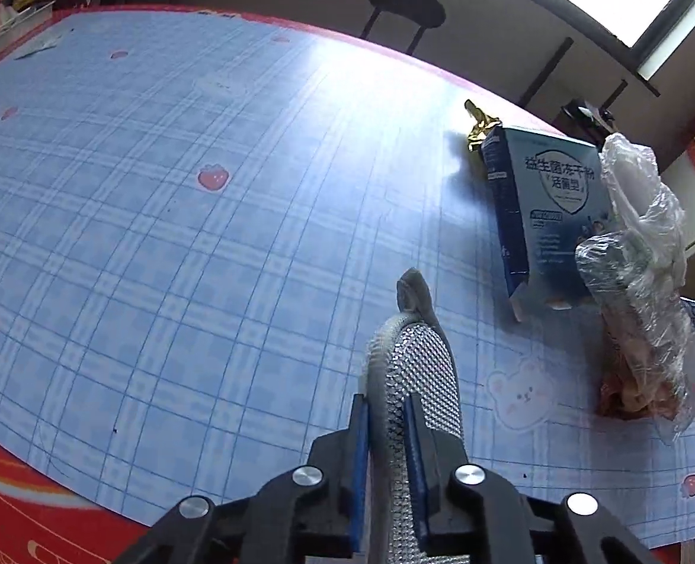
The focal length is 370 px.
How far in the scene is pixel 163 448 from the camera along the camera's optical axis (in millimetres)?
157

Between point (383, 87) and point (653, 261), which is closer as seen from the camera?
point (653, 261)

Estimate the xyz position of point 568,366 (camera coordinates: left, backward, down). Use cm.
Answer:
(-18.2, -25.6, 6.7)

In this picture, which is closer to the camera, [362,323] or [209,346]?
[209,346]

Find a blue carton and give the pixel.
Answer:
(547, 216)

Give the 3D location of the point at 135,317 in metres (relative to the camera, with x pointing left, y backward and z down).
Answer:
(0.126, -0.190, 0.018)

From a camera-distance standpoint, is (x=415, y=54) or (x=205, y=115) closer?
(x=205, y=115)

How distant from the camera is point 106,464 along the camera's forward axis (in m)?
0.142

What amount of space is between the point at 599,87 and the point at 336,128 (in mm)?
1481

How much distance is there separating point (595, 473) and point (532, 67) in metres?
1.463

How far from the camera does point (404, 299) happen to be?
5.97 inches

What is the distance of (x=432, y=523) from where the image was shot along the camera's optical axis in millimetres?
61

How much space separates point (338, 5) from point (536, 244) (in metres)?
1.227

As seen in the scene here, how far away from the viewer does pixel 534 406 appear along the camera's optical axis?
8.95 inches

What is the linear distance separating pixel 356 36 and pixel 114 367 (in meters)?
1.343

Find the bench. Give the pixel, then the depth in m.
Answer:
(147, 222), 0.225 m

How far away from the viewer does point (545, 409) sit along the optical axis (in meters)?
0.229

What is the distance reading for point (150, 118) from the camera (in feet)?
0.925

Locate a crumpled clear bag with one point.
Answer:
[642,216]

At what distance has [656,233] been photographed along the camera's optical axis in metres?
0.219
